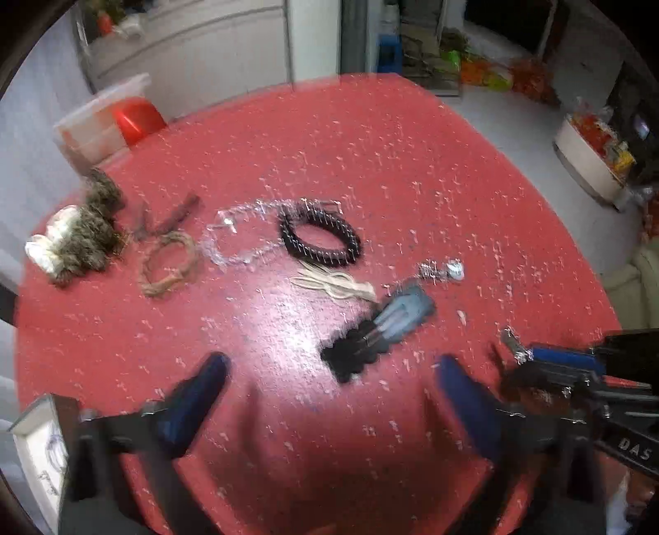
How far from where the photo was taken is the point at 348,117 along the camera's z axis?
0.894 ft

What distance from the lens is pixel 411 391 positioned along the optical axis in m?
0.150

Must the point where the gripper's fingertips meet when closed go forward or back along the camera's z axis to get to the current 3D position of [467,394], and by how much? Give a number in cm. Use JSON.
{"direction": "back", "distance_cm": 4.5}

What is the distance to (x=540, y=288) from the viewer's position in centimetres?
18.3

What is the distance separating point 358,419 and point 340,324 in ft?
0.213

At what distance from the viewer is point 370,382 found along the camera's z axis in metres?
0.153

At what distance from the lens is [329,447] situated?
0.443ft

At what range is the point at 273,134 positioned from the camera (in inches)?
10.06

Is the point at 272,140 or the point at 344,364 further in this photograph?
the point at 272,140

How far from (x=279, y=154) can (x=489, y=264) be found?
23.0 cm

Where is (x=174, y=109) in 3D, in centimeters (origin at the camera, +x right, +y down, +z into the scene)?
(-94.5, -103.2, 104.1)

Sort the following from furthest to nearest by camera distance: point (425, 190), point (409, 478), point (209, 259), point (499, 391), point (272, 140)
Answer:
point (272, 140)
point (425, 190)
point (209, 259)
point (499, 391)
point (409, 478)

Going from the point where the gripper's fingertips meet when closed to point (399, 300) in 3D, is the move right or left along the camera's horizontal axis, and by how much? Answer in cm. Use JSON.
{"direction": "right", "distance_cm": 4.3}

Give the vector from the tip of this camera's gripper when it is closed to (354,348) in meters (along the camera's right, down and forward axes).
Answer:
(0.014, 0.005, 0.019)

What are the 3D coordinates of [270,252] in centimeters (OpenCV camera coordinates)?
(-4.6, -2.2, 18.9)

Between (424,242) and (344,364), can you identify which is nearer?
(344,364)

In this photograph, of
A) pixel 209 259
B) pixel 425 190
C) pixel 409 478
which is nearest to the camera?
pixel 409 478

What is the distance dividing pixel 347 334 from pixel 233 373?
80 mm

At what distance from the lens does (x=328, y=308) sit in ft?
0.567

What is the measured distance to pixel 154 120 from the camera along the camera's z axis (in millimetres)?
539

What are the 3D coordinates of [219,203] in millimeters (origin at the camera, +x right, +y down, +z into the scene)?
(-103, -72, 210)

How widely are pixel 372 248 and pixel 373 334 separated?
0.234 ft

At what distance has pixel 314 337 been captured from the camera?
164 mm

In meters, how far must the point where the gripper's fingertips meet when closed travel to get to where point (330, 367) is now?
0.027

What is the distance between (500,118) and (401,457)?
2.259 m

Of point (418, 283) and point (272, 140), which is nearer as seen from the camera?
point (418, 283)

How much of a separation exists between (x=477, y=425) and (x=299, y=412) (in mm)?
108
